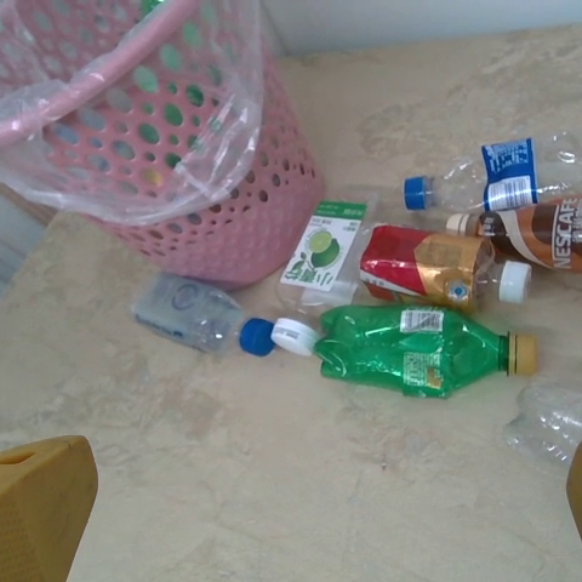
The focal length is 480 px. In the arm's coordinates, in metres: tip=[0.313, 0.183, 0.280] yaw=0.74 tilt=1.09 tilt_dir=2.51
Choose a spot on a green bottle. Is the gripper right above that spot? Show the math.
Green bottle: pixel (426, 352)
Spot straight below the gripper: (482, 561)
Gap right in the picture ~ -0.016 m
Gap up in the picture ~ 0.134 m
Picture right, in the arm's axes = (cos(yaw), sin(yaw)) = (cos(0.74), sin(0.74)) = (0.738, 0.674)
Picture up, in the arm's axes = (-sin(yaw), cos(yaw)) = (-0.674, 0.738)
Move = gap right * picture right + gap up * picture up = -0.016 * (0.738, 0.674) + 0.134 * (-0.674, 0.738) = (-0.102, 0.088) m
New position = tip + move = (0.313, 0.183) + (-0.102, 0.088) = (0.211, 0.271) m
Length of the move = sqrt((-0.102)**2 + 0.088**2) = 0.135 m
Lined up (within 0.02 m)? 0.135 >= 0.02, so no
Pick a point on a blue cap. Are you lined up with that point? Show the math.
Blue cap: pixel (256, 342)
Spot straight below the gripper: (482, 561)
Gap right in the picture ~ -0.156 m
Gap up in the picture ~ 0.163 m
Picture right, in the arm's axes = (cos(yaw), sin(yaw)) = (cos(0.74), sin(0.74)) = (0.738, 0.674)
Picture up, in the arm's axes = (-sin(yaw), cos(yaw)) = (-0.674, 0.738)
Move = gap right * picture right + gap up * picture up = -0.156 * (0.738, 0.674) + 0.163 * (-0.674, 0.738) = (-0.225, 0.015) m
New position = tip + move = (0.313, 0.183) + (-0.225, 0.015) = (0.088, 0.198) m
Length of the move = sqrt((-0.225)**2 + 0.015**2) = 0.225 m
Lined up (within 0.02 m)? 0.225 >= 0.02, so no
